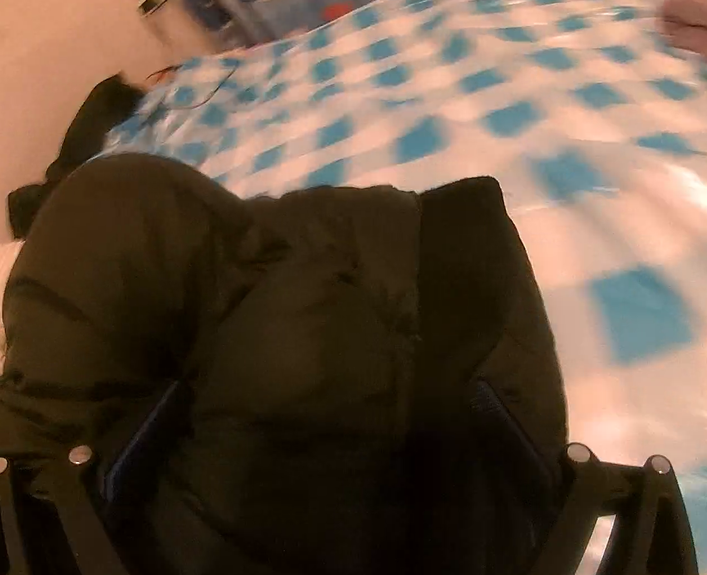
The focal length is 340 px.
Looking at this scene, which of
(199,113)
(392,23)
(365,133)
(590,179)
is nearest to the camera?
(590,179)

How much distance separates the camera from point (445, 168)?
0.283 meters

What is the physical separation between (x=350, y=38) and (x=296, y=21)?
0.344 meters

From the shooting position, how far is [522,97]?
0.284 metres

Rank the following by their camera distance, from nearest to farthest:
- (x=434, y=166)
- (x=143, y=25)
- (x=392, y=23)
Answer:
1. (x=434, y=166)
2. (x=392, y=23)
3. (x=143, y=25)

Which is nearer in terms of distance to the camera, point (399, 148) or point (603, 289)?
point (603, 289)

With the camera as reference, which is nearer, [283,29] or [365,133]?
[365,133]

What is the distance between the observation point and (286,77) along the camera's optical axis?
0.562m

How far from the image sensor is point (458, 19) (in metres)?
0.407

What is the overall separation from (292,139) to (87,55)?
1.067 meters

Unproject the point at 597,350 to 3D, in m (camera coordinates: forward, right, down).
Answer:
(0.139, 0.123, 0.031)

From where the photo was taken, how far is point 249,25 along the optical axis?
702mm

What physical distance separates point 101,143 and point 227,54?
37.8cm

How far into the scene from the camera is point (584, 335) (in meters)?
0.147

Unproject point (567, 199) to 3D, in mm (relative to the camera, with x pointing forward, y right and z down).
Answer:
(195, 146, -59)

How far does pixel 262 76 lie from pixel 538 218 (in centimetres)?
66.1

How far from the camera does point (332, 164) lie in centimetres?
38.2

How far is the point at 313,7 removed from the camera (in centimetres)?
68.0

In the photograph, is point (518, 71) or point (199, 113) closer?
point (518, 71)

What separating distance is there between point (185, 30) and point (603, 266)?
1.191 m

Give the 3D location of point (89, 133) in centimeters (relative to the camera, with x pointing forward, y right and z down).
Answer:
(52.9, -56.8, -34.1)

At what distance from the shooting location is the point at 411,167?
30.7cm

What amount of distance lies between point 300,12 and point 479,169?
31.45 inches
